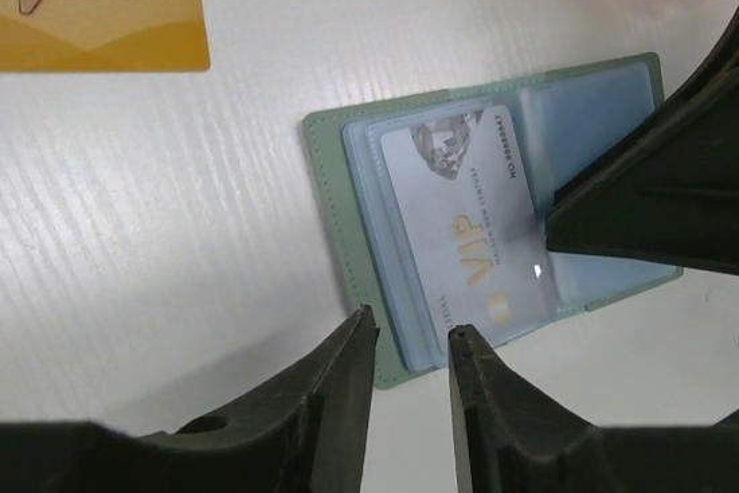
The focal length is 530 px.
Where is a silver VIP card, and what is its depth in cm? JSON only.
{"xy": [454, 167], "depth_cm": 20.9}
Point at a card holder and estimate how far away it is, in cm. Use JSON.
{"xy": [417, 156], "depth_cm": 20.3}
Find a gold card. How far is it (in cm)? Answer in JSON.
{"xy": [85, 6], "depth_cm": 15.9}
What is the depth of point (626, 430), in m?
0.034
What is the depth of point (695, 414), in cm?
27.1
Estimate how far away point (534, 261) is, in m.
0.223
